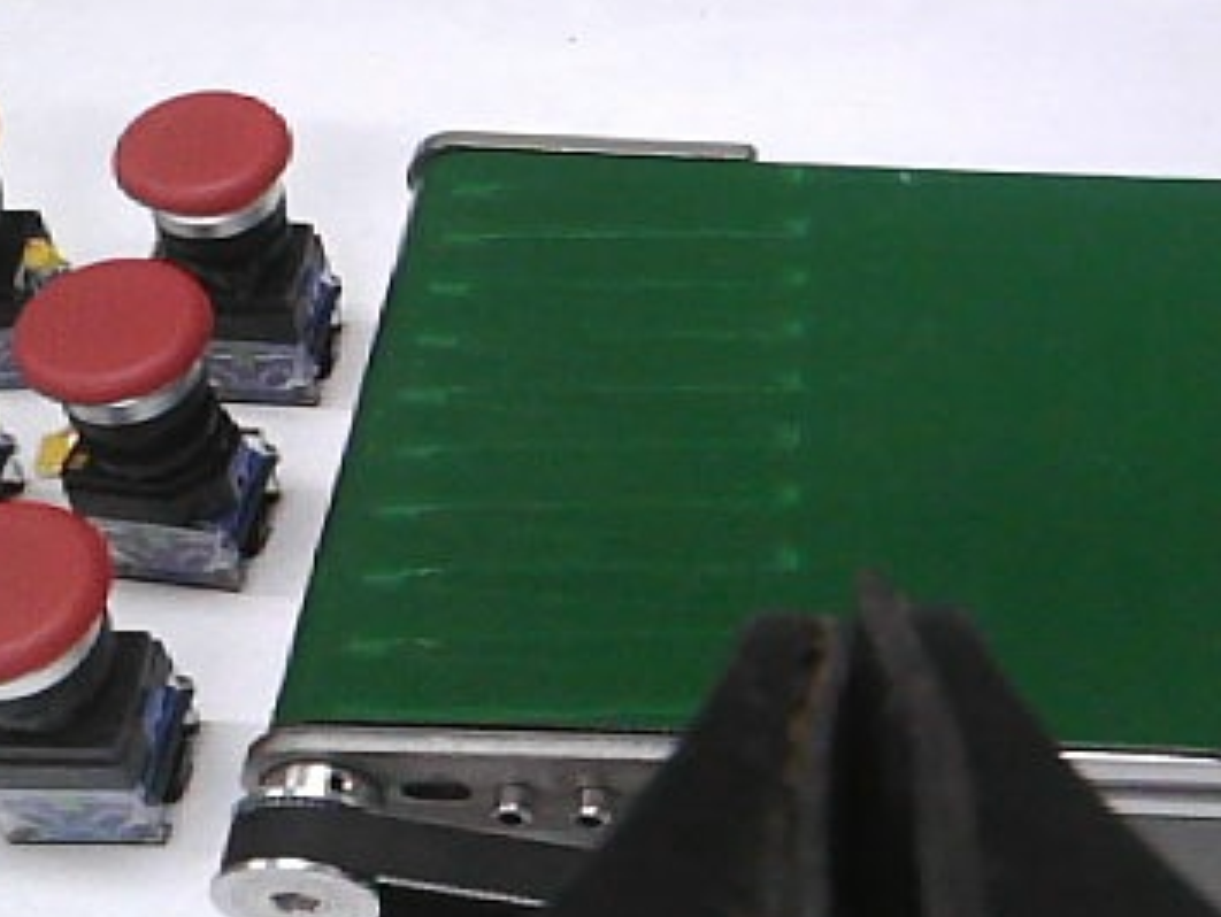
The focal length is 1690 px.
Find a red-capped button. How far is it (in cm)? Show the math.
Pixel: (205, 153)
Edges: (115, 153), (288, 153)
Apparent size = 288 - 115 = 173 px
True size ≈ 3.6 cm
Depth = focal length * true size / apparent size = 1690 * 3.6 / 173 = 35.2 cm
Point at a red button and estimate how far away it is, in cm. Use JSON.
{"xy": [115, 332], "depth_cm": 33.9}
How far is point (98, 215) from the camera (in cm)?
46.4
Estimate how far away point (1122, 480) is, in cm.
33.4
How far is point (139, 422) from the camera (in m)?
0.34
